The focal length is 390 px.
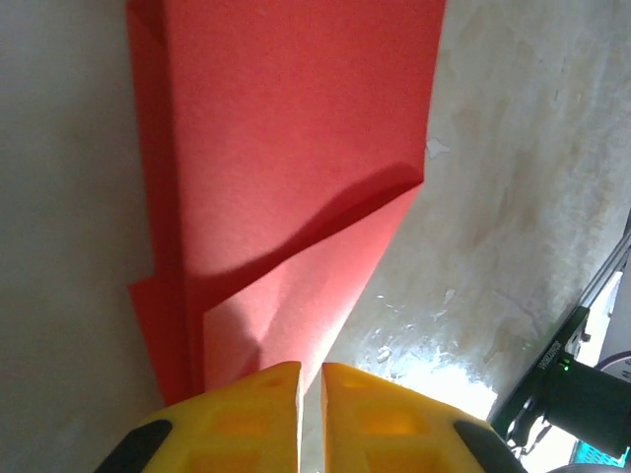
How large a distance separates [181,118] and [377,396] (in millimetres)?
62

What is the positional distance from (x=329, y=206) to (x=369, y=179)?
0.055ft

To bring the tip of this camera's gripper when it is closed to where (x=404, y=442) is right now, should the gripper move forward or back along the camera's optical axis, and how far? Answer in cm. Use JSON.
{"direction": "back", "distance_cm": 3.5}

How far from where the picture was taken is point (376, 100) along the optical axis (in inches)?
4.02

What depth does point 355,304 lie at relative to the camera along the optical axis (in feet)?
0.41

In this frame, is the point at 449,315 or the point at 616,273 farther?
the point at 616,273

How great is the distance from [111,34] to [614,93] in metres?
0.34

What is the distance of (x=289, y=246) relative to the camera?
9.5cm

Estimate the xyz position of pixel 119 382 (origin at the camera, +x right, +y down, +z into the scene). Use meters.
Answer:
(-0.038, 0.029, 0.078)

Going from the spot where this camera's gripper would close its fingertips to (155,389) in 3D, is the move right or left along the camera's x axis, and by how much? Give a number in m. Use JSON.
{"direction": "left", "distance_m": 0.035}

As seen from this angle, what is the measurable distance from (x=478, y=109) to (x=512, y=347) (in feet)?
0.63

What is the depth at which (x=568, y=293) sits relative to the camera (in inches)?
13.73

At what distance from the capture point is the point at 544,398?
1.094ft

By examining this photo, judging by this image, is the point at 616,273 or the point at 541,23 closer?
the point at 541,23

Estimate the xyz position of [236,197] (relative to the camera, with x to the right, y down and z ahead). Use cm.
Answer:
(-1.5, -0.9, 8.0)

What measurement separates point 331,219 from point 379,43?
4.6 centimetres

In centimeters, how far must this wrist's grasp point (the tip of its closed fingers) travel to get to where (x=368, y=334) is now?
4.8

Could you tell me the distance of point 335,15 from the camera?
8.4 centimetres

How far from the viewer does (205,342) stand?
8.5cm

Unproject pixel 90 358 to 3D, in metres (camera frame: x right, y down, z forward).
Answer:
(-0.041, 0.022, 0.073)

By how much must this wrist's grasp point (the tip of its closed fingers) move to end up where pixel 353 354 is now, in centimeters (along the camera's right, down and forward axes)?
(1.5, 0.5, 4.0)

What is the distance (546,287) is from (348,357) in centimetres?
22.9

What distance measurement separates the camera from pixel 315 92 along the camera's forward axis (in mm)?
87

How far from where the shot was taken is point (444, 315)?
0.18m

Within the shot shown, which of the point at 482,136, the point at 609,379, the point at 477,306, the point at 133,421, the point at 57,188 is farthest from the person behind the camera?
the point at 609,379

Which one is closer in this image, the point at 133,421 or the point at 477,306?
the point at 133,421

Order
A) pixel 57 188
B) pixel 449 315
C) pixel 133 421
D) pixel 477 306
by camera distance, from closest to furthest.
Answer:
pixel 57 188, pixel 133 421, pixel 449 315, pixel 477 306
